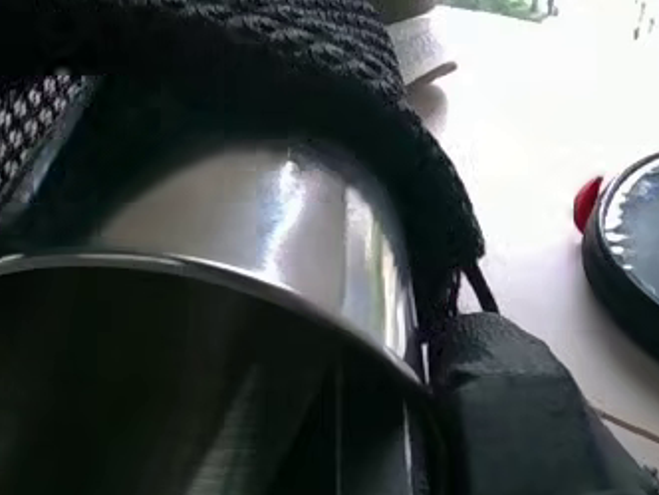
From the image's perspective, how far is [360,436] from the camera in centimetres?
6.2

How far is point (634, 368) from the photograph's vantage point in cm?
25.1

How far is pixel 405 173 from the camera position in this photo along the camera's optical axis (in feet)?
0.270

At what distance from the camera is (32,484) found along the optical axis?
0.094 metres

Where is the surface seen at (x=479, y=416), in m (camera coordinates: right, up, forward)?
(0.012, -0.014, 0.063)

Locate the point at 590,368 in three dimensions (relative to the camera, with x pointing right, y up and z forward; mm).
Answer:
(85, -39, 251)

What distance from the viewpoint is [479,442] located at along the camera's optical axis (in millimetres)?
62

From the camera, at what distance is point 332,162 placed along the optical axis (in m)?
0.076

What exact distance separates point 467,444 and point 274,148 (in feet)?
0.103

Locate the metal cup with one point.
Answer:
(161, 398)

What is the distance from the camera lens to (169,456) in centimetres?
10.5

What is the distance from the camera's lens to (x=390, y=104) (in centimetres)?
8.1

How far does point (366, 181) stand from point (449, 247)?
14 mm
